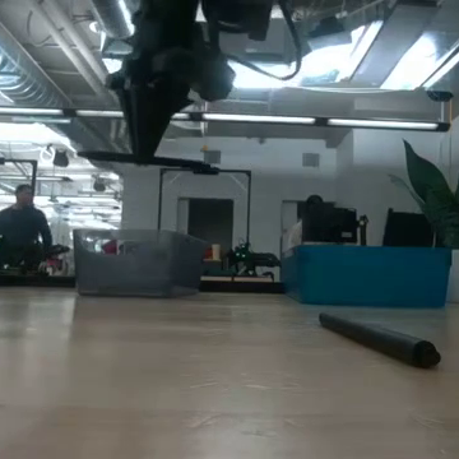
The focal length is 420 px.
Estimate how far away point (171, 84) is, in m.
0.395
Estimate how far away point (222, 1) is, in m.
0.400
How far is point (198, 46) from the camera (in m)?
0.416
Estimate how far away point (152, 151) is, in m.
0.428
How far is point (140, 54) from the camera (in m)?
0.391
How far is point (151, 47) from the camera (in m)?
0.397
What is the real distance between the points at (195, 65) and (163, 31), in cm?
7.7
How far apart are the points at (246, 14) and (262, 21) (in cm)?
1.6
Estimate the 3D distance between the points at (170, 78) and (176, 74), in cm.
4.7
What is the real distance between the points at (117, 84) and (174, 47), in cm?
18.0
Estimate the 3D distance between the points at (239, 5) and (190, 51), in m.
0.096
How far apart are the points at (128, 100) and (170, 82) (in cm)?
5.8
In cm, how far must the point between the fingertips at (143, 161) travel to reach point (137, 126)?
3.9
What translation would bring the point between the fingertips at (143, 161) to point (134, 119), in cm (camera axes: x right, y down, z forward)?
-0.3, -3.7, -2.5
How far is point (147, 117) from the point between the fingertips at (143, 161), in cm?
4.7
